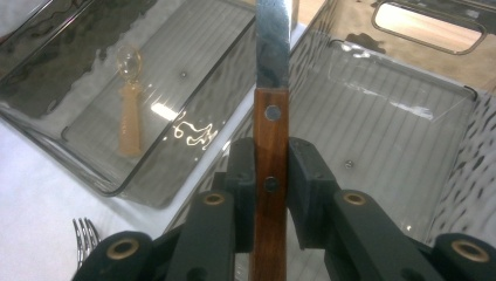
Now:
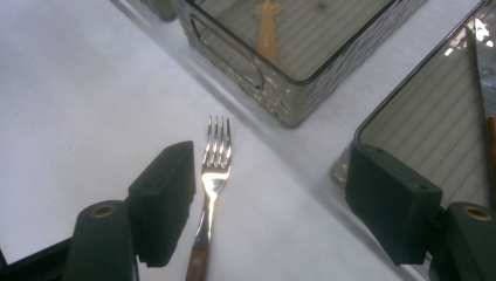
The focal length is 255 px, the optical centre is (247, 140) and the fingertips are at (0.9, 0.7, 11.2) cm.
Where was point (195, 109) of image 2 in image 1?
[69, 208]
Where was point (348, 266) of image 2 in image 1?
out of view
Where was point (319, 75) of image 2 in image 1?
[132, 180]
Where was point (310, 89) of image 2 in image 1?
[140, 186]
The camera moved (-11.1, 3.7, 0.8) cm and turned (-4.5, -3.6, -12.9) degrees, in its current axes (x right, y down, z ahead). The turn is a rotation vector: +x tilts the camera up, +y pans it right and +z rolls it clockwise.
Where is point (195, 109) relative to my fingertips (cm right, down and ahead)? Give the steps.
In image 1: (69, 208)
Lens distortion: small
Corrected for the turn = (69, 208) rotated by (4.5, 3.6, 12.9) degrees = (86, 148)
Disparity in x = 86 − 195 = -109 px
Pixels from centre = 86 − 247 = -161 px
Depth = (focal length × move right − pixels from centre × move ahead) ÷ disparity = (255 × (-11.1) − (-161) × 0.8) ÷ (-109) = (-2830.5 − (-128.8)) ÷ (-109) = -2701.7 ÷ (-109) = 24.8 cm
Right of the camera = (x − centre x) × depth ÷ focal length = (195 − 247) × 24.8 ÷ 255 = -5.1 cm
Down from the camera = (y − centre y) × depth ÷ focal length = (109 − 140) × 24.8 ÷ 255 = -3.0 cm
Offset = (right, down, depth) − fingertips = (-5.1, -3.0, 24.8) − (0.9, 0.7, 11.2) = (-6.0, -3.7, 13.6) cm
Between the fingers? no
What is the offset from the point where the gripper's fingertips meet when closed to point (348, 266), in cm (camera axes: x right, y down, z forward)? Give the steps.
In image 1: out of view, so can't triangulate
Estimated depth ≈ 18.7 cm
Right of the camera = (x − centre x) × depth ÷ focal length = (348 − 247) × 18.7 ÷ 255 = 7.4 cm
Down from the camera = (y − centre y) × depth ÷ focal length = (266 − 140) × 18.7 ÷ 255 = 9.2 cm
Offset = (right, down, depth) − fingertips = (7.4, 9.2, 18.7) − (0.9, 0.7, 11.2) = (6.5, 8.5, 7.5) cm
Between the fingers? no
